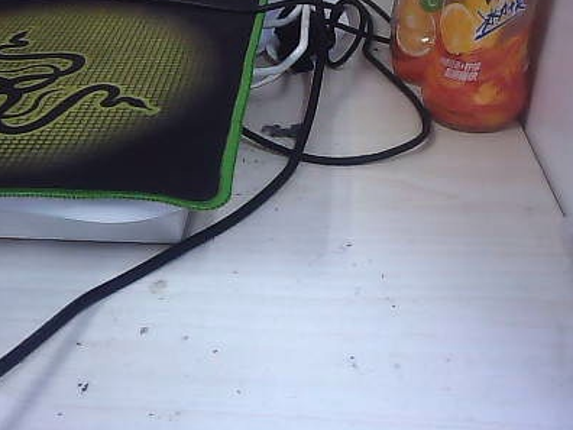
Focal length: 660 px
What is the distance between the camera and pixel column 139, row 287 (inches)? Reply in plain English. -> The camera is separated from pixel column 139, row 287 by 12.4 inches.
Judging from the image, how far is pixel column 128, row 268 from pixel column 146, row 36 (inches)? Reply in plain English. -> Between pixel column 128, row 268 and pixel column 146, row 36, the distance is 6.0 inches.
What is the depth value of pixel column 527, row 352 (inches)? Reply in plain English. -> The z-distance from the camera to pixel column 527, row 352 is 11.3 inches.
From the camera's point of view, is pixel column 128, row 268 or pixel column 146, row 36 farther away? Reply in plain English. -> Of the two, pixel column 146, row 36 and pixel column 128, row 268, the farther is pixel column 146, row 36.
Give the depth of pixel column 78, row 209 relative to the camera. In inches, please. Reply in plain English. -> The estimated depth of pixel column 78, row 209 from the camera is 10.9 inches.
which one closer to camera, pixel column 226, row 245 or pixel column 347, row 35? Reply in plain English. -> Depth-wise, of pixel column 226, row 245 and pixel column 347, row 35, the nearer is pixel column 226, row 245.
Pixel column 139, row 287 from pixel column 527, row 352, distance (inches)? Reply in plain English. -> Measured point to point, pixel column 139, row 287 and pixel column 527, row 352 are 7.0 inches apart.
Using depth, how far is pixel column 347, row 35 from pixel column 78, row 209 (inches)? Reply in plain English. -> In the real scene, pixel column 347, row 35 and pixel column 78, row 209 are separated by 13.0 inches, point to point.
